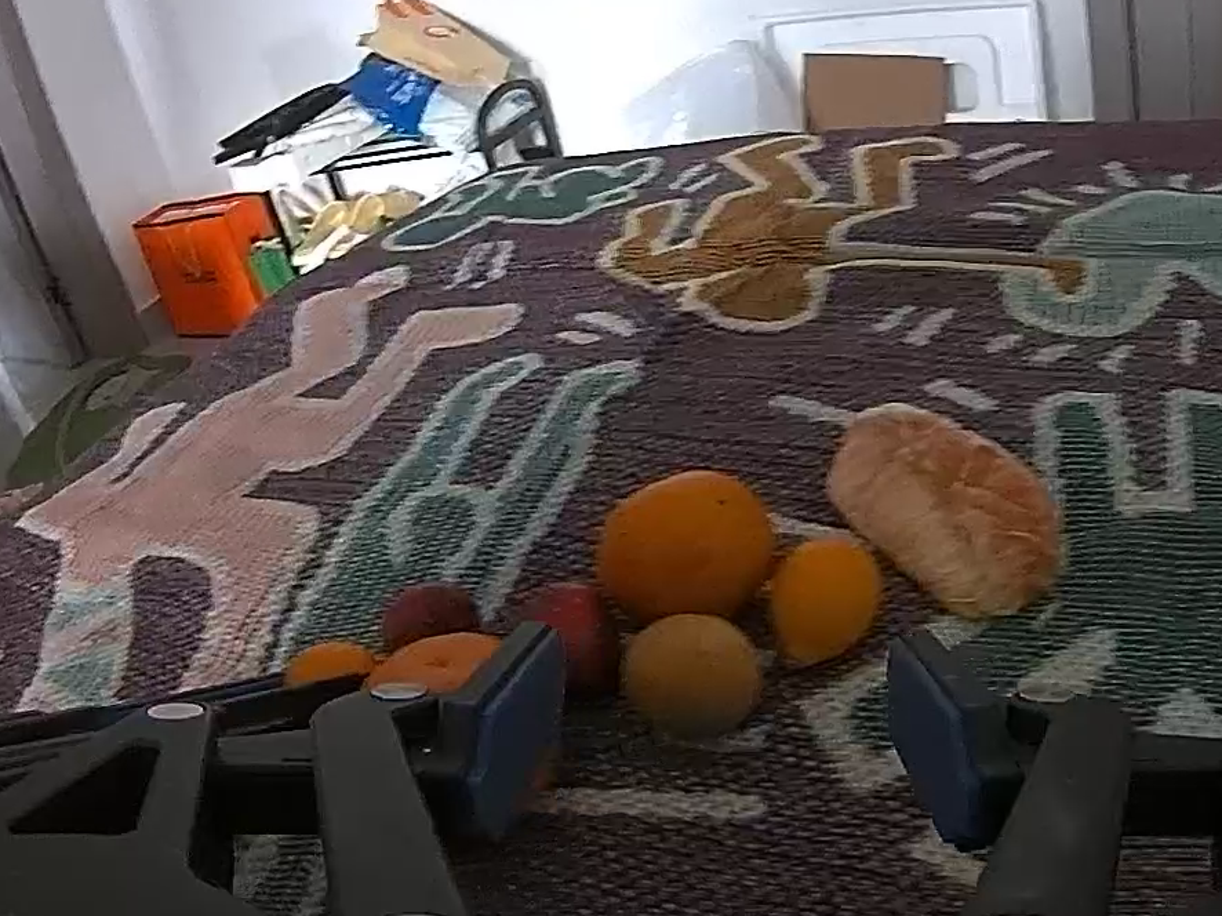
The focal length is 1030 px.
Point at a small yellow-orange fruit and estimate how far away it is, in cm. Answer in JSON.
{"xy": [828, 599], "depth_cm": 20.8}
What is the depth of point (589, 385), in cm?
32.2
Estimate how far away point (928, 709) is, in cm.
10.3
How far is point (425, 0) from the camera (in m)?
1.879
